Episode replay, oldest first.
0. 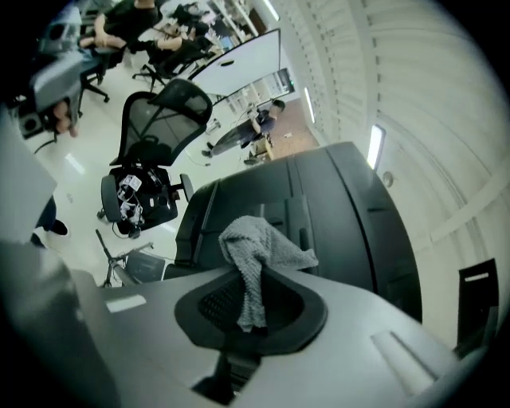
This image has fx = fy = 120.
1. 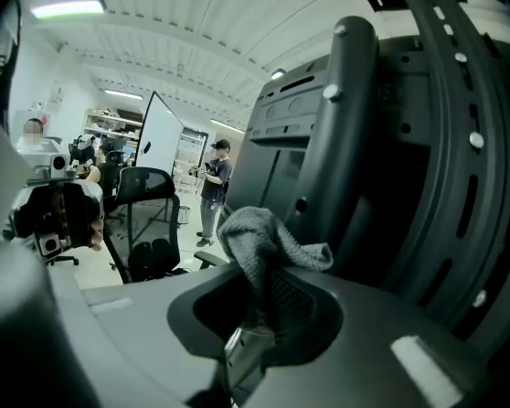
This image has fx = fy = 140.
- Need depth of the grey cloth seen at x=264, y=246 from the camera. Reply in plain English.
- Measured from the camera, the grey cloth seen at x=264, y=246 is 9.5cm away.
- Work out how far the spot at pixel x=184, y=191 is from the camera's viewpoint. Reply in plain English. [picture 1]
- The distance between the lens and the spot at pixel x=184, y=191 is 444.7cm.
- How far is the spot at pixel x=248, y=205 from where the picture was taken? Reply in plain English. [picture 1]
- From the look of it, the spot at pixel x=248, y=205 is 43.4cm from the camera.
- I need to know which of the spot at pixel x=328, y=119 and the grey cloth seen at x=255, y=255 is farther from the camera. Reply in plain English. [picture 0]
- Checking the spot at pixel x=328, y=119 against the grey cloth seen at x=255, y=255, the farther from the camera turns out to be the spot at pixel x=328, y=119.
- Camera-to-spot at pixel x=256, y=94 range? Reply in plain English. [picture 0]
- Along the camera's viewing axis, the spot at pixel x=256, y=94 is 317.5cm out.
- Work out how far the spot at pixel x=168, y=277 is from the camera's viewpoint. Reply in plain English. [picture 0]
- The spot at pixel x=168, y=277 is at a depth of 30.6cm.
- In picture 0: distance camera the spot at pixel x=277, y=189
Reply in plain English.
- In camera coordinates, the spot at pixel x=277, y=189 has a depth of 36.2cm.
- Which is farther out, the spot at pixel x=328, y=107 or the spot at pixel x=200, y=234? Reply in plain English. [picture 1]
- For the spot at pixel x=328, y=107 versus the spot at pixel x=200, y=234, the deeper object is the spot at pixel x=200, y=234.
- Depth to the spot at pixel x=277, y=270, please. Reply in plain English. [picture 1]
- The depth at the spot at pixel x=277, y=270 is 9.2cm.
